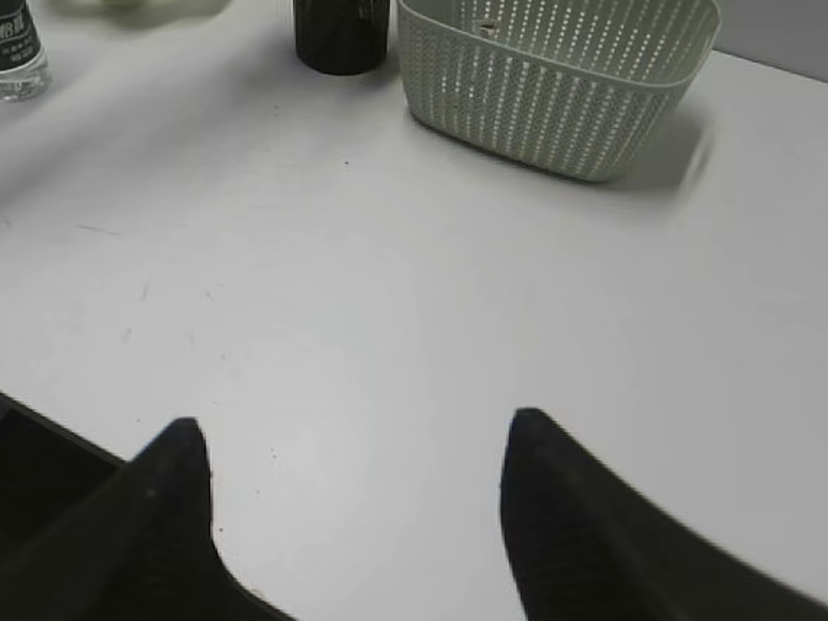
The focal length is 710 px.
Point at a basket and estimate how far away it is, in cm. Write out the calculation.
Location: (553, 74)
Endpoints: (403, 91), (686, 91)
Size in pixels = 686 − 403 = 283 px
Actual size ≈ 19.2 cm
Depth = focal length × actual size ÷ size in pixels = 710 × 19.2 ÷ 283 = 48.2 cm
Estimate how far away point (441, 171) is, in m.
0.514
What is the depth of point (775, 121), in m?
0.559
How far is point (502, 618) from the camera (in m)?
0.325
